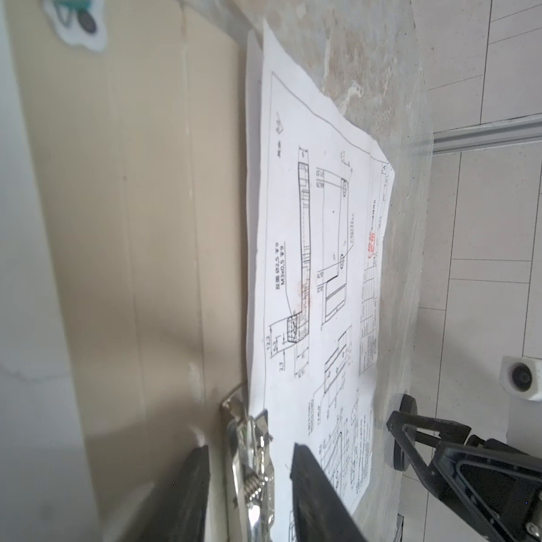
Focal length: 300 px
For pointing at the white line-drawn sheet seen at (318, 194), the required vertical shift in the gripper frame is up.
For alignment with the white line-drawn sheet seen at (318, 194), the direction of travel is right.
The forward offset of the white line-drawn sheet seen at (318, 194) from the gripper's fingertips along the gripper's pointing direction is 9.8cm.
